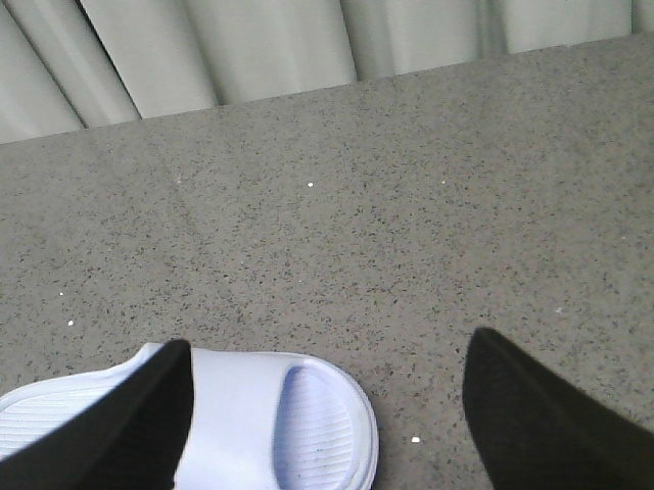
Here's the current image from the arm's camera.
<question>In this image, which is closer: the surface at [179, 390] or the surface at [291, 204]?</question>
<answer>surface at [179, 390]</answer>
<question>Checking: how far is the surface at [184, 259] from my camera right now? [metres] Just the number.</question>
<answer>0.406</answer>
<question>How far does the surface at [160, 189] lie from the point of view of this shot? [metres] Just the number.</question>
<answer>0.486</answer>
